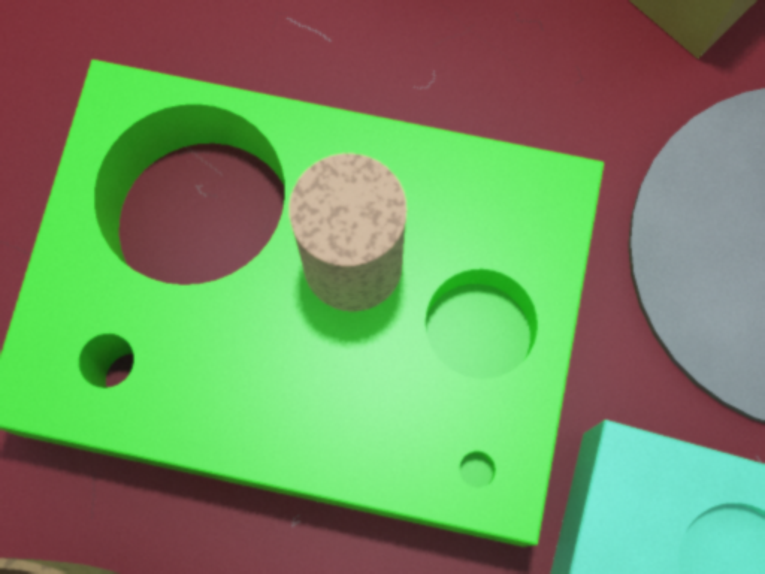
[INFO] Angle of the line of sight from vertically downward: 14°
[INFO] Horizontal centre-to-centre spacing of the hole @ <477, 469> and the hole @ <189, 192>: 106mm
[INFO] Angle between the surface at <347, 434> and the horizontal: 0°
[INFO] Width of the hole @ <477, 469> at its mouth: 9mm
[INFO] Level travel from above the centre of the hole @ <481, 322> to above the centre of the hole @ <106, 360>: 98mm
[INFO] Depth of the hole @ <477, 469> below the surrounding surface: 8mm
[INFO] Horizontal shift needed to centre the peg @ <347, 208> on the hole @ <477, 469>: 63mm
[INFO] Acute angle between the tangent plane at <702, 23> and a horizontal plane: 90°
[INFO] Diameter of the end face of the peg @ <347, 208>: 26mm
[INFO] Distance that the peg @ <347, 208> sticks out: 45mm
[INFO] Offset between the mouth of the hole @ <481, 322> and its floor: 16mm
